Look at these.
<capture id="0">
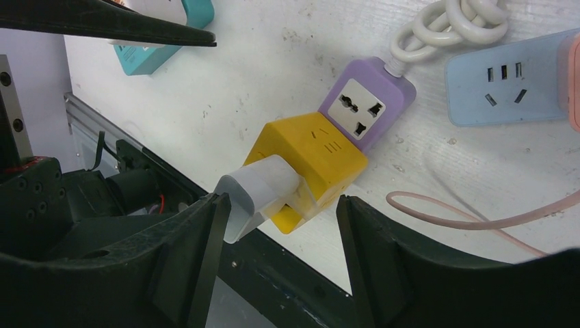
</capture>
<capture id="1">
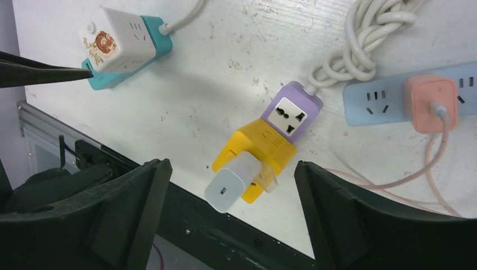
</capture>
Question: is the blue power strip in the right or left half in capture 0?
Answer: right

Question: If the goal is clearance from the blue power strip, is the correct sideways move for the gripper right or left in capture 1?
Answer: right

